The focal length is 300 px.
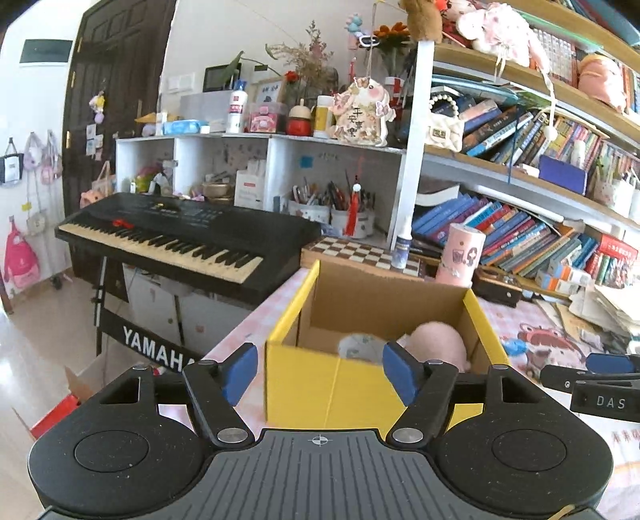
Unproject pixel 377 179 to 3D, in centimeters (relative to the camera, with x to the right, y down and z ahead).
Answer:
(18.2, -31.2, 92.5)

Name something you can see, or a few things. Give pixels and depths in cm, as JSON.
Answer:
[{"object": "yellow-edged cardboard box", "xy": [332, 384], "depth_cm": 24.1}, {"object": "black keyboard", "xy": [180, 240], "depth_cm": 70.0}, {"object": "pink plush pig", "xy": [438, 344], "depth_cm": 34.4}]

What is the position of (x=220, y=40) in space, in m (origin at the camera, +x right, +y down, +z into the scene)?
(-0.422, -0.978, 0.901)

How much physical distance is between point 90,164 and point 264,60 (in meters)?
1.318

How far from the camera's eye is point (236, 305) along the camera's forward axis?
103.1cm

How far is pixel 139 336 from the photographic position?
90.6 cm

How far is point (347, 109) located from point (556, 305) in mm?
747

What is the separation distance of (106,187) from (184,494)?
5.853ft

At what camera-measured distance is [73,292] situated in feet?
5.126

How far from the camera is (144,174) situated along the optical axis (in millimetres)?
1070

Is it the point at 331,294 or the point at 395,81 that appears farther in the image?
the point at 395,81

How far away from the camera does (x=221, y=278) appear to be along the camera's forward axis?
563 millimetres

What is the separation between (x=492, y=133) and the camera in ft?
1.989

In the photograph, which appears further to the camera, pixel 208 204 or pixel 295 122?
pixel 208 204

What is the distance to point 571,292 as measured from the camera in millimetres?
633

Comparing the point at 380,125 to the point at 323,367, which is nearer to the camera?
the point at 323,367

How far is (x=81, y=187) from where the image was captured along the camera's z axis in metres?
1.449

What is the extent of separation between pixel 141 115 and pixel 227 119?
0.736 meters
